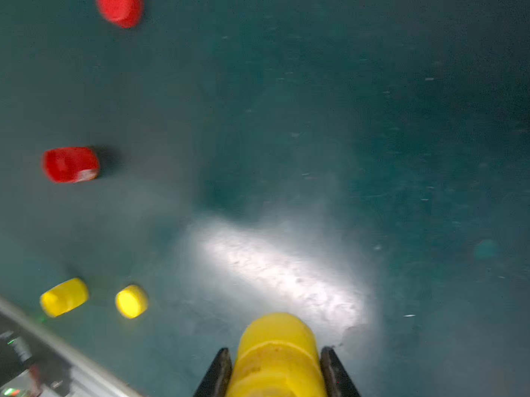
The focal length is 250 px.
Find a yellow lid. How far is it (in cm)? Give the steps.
Location: (132, 300)
Opposite edges: (123, 289), (140, 314)
Apparent size = √((140 − 123)² + (314 − 289)²) = 30 px
True size ≈ 3.4 cm
Depth = focal length × true size ÷ apparent size = 250 × 3.4 ÷ 30 = 28.3 cm
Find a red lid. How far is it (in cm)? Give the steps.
Location: (126, 17)
Opposite edges: (101, 14), (141, 14)
Apparent size = 141 − 101 = 40 px
True size ≈ 3.3 cm
Depth = focal length × true size ÷ apparent size = 250 × 3.3 ÷ 40 = 20.6 cm
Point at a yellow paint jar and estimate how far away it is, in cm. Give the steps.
Location: (66, 295)
Opposite edges: (58, 285), (70, 310)
Apparent size = √((70 − 58)² + (310 − 285)²) = 28 px
True size ≈ 3.3 cm
Depth = focal length × true size ÷ apparent size = 250 × 3.3 ÷ 28 = 29.5 cm
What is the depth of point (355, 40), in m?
0.173
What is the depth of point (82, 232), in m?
0.313
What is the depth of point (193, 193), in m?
0.245
